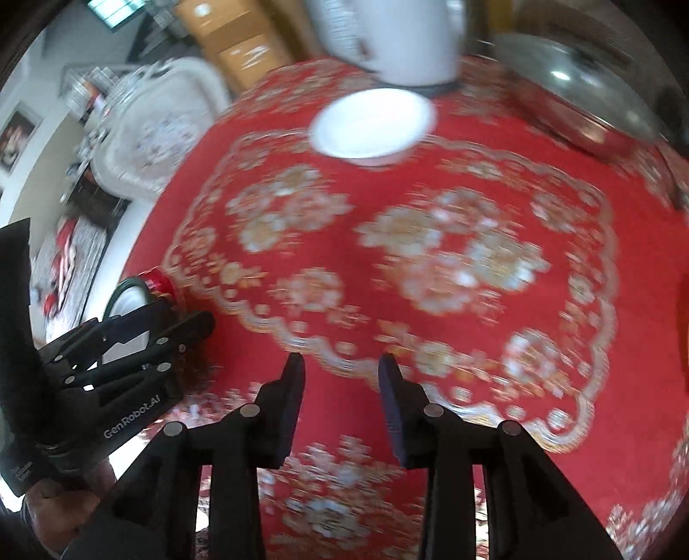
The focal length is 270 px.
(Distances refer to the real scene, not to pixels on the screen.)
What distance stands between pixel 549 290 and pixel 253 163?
1.323 feet

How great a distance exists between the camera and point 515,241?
0.20 m

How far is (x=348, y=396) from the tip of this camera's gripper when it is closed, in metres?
0.09

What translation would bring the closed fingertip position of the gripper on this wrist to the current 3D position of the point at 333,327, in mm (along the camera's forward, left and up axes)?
(101, 8, 6)

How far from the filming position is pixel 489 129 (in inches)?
9.52

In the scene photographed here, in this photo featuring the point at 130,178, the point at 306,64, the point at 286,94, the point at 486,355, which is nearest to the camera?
the point at 486,355

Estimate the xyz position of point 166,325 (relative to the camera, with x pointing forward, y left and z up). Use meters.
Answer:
(0.177, 0.140, -0.027)

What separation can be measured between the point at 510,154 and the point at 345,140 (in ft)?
0.64

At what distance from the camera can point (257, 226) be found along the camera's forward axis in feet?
0.98

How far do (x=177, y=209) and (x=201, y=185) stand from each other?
0.06 metres

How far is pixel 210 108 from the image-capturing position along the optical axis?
599 mm

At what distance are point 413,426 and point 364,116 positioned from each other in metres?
0.32

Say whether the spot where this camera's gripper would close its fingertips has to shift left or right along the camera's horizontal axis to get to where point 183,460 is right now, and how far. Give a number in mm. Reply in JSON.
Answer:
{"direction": "left", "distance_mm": 47}

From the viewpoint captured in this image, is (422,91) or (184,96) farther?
(184,96)

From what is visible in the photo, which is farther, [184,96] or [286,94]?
[184,96]

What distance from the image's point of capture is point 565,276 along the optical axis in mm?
174

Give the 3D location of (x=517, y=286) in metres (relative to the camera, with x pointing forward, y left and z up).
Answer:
(0.188, -0.148, 0.005)

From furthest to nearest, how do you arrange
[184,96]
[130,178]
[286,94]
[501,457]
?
[130,178] > [184,96] > [286,94] > [501,457]

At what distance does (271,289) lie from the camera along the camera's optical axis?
26.4 centimetres

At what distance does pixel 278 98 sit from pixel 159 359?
1.668 ft

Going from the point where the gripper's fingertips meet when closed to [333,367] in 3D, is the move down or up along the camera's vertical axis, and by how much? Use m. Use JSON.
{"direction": "down", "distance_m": 0.027}

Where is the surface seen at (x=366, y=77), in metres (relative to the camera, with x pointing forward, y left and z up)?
(0.348, -0.043, 0.371)

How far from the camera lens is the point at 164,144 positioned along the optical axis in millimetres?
594

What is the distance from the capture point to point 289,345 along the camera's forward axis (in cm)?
23.9

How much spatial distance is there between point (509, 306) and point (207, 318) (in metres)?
0.23

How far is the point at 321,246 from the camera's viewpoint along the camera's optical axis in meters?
0.26

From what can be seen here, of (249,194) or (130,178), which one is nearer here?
(249,194)
